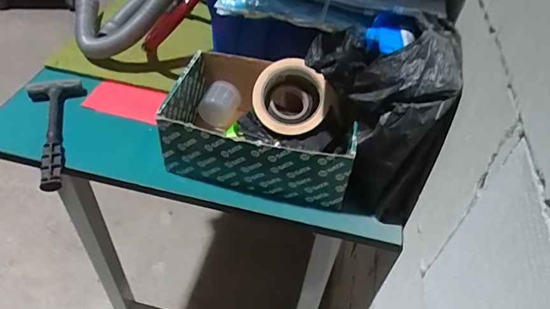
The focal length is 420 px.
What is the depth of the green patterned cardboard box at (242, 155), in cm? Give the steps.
Opposite edges: (163, 101), (347, 185)
Physical size ≈ 28.0 cm
Size in the image = √((347 - 163)² + (185 - 101)²) = 202 px
Distance = focal length · physical size / size in the image = 420 · 28.0 / 202 = 58.2 cm
